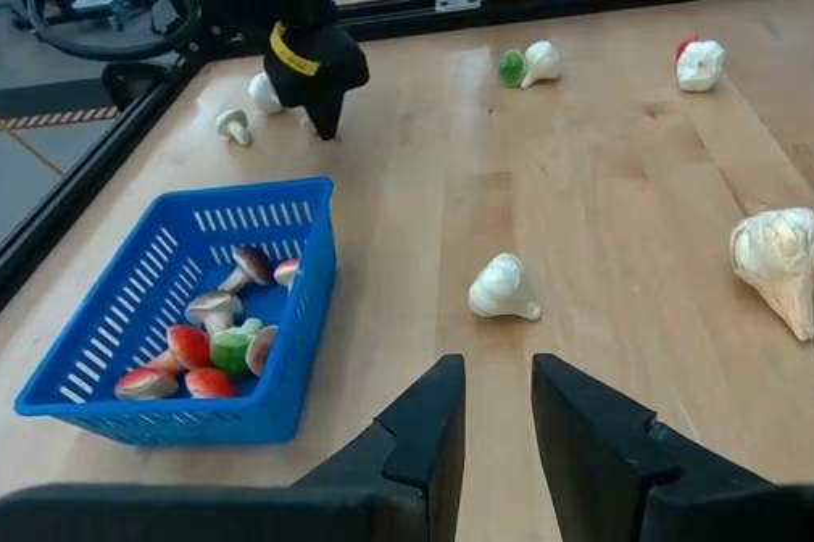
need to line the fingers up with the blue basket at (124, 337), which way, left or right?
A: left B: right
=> A
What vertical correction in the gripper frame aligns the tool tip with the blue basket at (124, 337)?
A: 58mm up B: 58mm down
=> B
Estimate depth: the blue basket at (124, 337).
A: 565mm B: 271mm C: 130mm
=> B
